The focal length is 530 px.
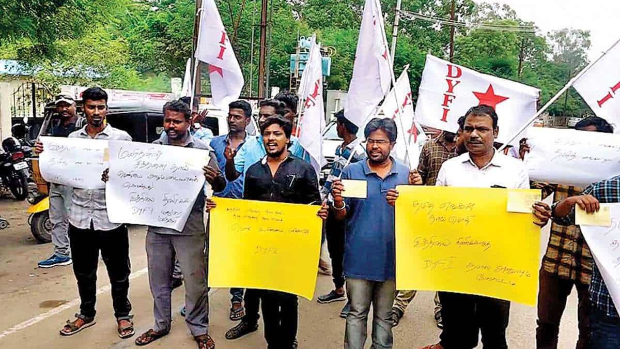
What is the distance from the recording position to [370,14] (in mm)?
4254

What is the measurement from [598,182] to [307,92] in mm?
2757

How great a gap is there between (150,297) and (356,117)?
2.68m

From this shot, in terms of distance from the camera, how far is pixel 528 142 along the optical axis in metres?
3.27

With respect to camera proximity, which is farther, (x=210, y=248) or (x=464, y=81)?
(x=464, y=81)

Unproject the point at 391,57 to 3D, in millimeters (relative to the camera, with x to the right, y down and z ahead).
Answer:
(709, -1011, 4551)

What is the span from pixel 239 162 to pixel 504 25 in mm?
32763

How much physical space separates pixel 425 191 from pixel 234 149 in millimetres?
2080

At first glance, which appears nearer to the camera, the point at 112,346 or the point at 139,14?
the point at 112,346

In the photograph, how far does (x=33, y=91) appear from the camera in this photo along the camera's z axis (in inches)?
502

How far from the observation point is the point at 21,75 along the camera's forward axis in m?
15.6

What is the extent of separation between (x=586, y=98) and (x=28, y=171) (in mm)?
8046

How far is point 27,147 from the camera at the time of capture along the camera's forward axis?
8.43 meters

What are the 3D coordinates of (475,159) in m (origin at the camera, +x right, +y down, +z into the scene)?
(0.99, -0.09, 3.13)

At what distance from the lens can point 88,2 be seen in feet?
30.2

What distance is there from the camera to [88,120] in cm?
399

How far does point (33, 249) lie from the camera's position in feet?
21.6

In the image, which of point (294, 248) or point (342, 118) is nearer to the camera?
point (294, 248)

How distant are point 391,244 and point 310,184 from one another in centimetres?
65

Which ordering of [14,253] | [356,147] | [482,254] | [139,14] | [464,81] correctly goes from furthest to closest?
[139,14] → [14,253] → [464,81] → [356,147] → [482,254]

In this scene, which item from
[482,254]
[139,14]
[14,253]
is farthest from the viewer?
[139,14]

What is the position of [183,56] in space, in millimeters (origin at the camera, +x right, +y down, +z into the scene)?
(-6368, -5964, 26500)

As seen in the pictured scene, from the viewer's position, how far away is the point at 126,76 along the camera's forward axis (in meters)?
22.0
